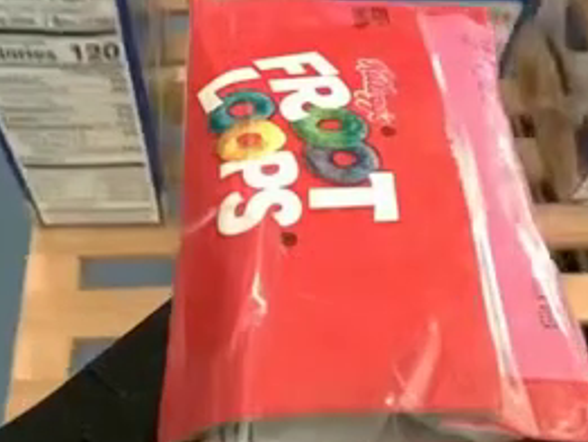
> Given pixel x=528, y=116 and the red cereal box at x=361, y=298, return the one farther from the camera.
Pixel x=528, y=116 is farther.
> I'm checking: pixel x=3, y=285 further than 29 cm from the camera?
yes
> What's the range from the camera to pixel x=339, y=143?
It's about 8.1 cm away.
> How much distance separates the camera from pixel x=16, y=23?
It's roughly 15.4 cm from the lens.
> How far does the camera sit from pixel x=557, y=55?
I'd estimate 23.9 cm.
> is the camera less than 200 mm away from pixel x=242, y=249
yes
